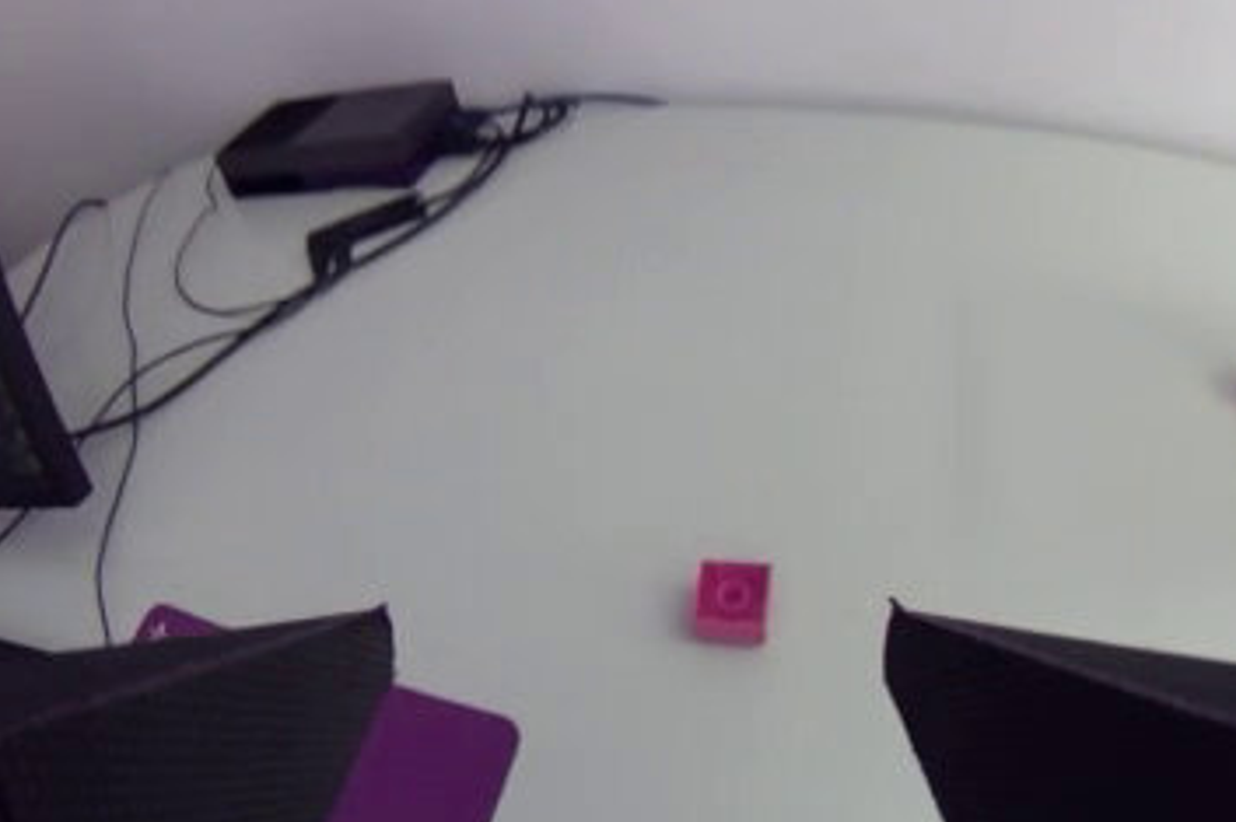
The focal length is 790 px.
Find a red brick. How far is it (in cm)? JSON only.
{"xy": [737, 603], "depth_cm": 33.7}
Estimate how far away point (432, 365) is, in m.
0.500
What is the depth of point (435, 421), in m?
0.465
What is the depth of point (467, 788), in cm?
31.1
